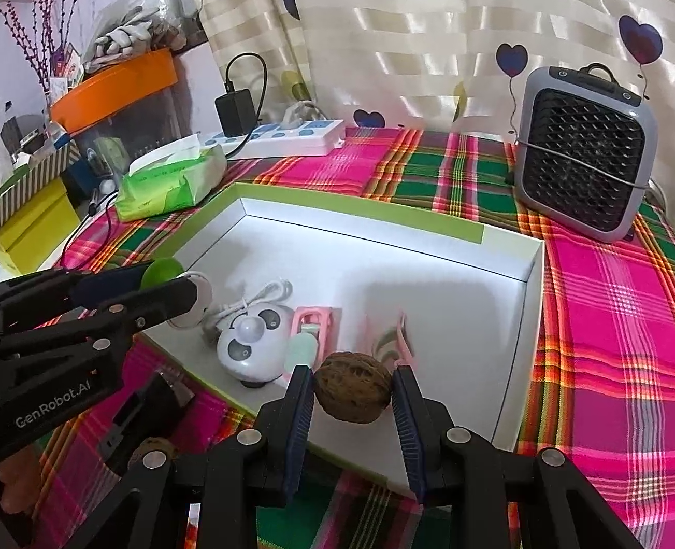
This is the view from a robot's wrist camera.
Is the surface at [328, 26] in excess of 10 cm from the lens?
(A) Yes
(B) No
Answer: A
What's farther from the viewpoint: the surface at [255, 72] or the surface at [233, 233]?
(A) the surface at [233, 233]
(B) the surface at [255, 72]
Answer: B
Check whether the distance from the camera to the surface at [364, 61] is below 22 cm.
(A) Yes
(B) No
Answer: B
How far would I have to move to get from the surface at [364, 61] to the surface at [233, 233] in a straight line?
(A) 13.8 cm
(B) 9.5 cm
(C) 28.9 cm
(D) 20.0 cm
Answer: C
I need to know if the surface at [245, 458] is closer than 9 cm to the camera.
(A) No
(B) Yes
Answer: B
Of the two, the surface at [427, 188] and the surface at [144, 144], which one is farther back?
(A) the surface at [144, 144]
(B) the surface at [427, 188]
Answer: A
